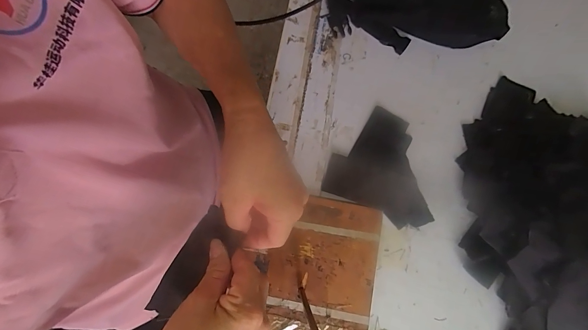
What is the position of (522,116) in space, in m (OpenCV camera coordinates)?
(0.320, -0.069, 0.410)

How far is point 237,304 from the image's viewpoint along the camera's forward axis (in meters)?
0.211

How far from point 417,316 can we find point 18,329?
398mm

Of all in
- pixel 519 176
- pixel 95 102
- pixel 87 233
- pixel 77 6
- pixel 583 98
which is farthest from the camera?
pixel 583 98

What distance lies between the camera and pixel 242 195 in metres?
0.218

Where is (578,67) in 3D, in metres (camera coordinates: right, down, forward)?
(0.425, -0.146, 0.438)

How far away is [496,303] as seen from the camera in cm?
37.3

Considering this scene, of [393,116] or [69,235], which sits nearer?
[69,235]

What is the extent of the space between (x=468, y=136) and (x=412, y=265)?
0.664 ft

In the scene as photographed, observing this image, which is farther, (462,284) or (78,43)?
(462,284)

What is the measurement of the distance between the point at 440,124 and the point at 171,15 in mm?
373

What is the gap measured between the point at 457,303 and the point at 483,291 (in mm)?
38

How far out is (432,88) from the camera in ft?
1.455

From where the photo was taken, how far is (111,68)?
21.5 centimetres

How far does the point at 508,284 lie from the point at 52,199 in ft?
1.592

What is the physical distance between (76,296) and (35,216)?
0.342 feet

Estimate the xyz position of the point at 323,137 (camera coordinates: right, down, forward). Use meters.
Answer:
(0.043, -0.040, 0.427)

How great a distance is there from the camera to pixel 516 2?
1.569ft

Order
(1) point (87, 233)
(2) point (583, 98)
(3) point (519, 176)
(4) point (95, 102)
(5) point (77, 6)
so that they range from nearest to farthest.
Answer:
(5) point (77, 6), (4) point (95, 102), (1) point (87, 233), (3) point (519, 176), (2) point (583, 98)

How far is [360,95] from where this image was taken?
439 mm

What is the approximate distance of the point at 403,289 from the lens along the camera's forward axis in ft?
1.254

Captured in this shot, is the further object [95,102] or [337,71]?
[337,71]

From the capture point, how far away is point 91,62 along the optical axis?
20.0 centimetres
